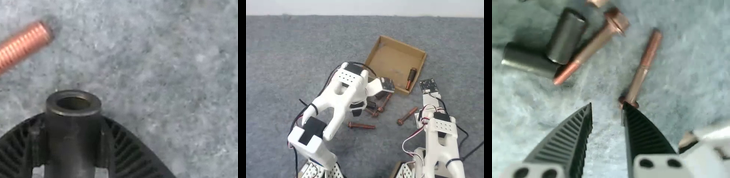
Give me the range from the camera to the held sleeve located at [71, 168]. 0.112 m.
At what distance from the camera does the spot at [213, 19] appear? 0.131 m.
What's the distance from my viewpoint to the spot at [143, 28]? 0.127 m.
Tell me the distance between the camera and the spot at [61, 175]. 0.113 m.
From where this photo was taken, how far away is the spot at [25, 67]? 0.122 m.
Please compute the straight-line distance between the spot at [25, 67] and the held sleeve located at [71, 168]. 0.041 m.
dist the spot at [207, 65] to the spot at [32, 124]? 0.070 m.
